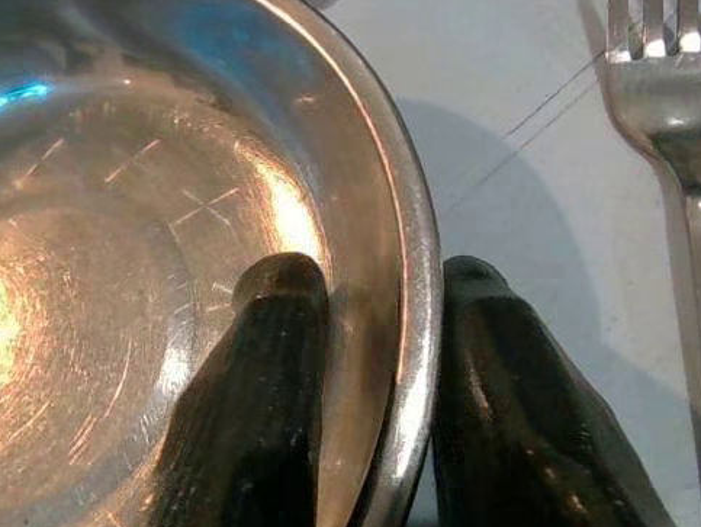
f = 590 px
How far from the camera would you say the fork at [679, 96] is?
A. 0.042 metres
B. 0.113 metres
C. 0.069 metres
B
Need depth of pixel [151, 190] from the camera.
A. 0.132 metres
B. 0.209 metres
A
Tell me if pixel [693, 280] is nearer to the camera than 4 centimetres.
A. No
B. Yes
A
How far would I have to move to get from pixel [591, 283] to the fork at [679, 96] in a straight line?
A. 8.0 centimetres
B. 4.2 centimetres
B
